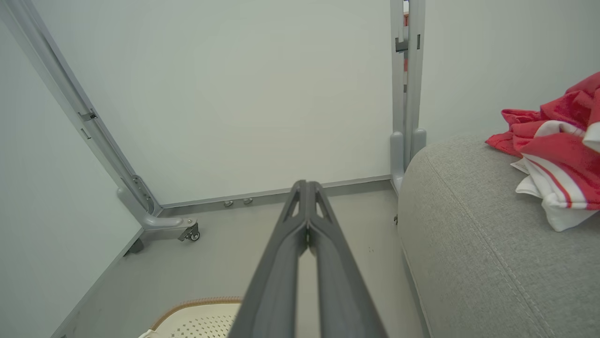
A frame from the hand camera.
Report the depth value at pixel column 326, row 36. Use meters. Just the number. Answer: 0.581
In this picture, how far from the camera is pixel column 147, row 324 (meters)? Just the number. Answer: 0.589
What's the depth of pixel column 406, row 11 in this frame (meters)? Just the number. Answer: 0.547
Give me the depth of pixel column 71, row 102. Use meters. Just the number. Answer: 0.637
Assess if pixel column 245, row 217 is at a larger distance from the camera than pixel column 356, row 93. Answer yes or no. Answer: Yes
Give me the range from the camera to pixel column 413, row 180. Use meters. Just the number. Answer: 0.418
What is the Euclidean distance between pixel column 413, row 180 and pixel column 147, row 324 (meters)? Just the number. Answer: 0.749
